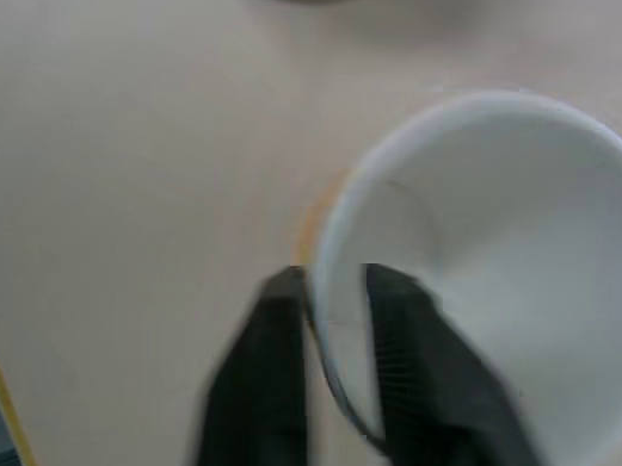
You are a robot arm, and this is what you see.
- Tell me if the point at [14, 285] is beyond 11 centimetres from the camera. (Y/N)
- Y
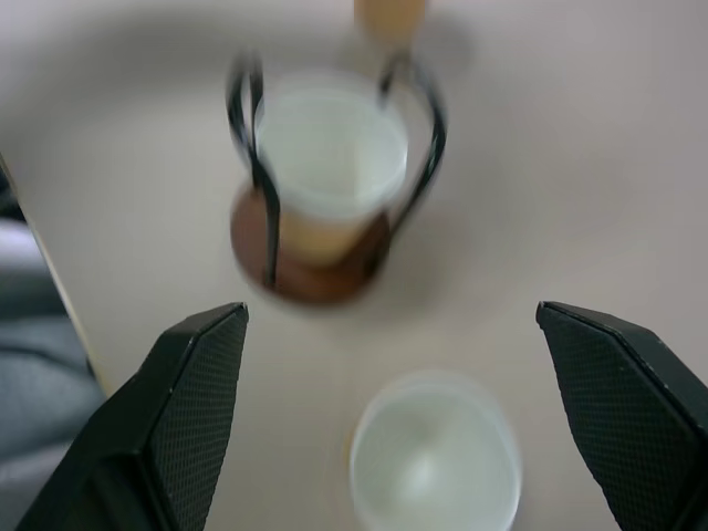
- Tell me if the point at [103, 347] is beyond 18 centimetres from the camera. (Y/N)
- Y
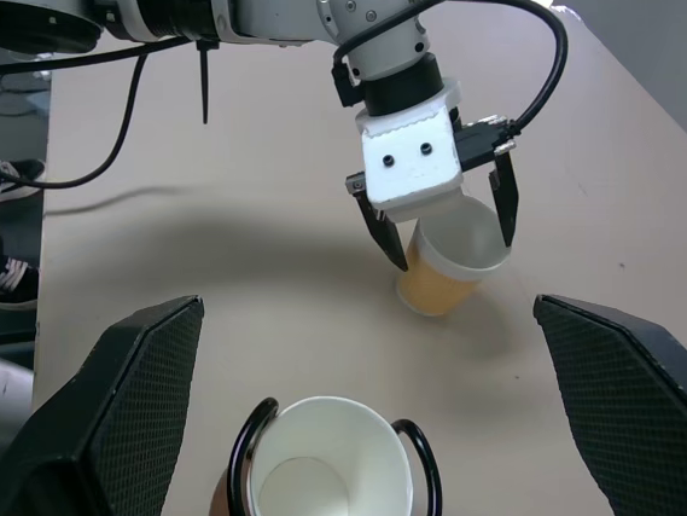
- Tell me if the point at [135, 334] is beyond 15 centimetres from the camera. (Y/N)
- N
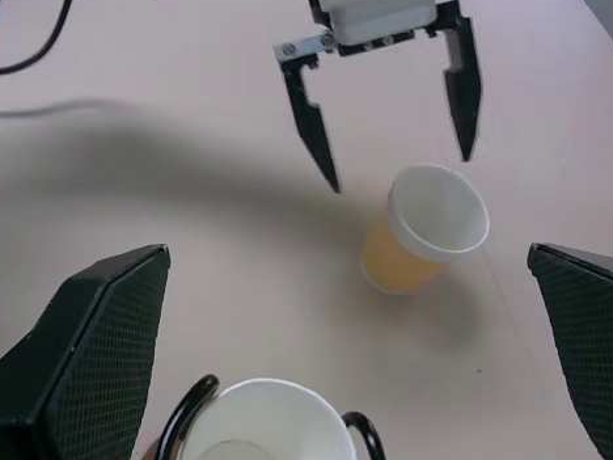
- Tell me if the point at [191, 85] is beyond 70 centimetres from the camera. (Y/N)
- N
